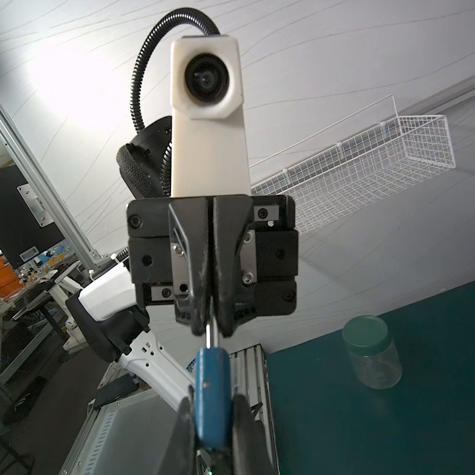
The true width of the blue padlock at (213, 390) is 0.4 in.
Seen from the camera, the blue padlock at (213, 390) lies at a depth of 3.3 in.
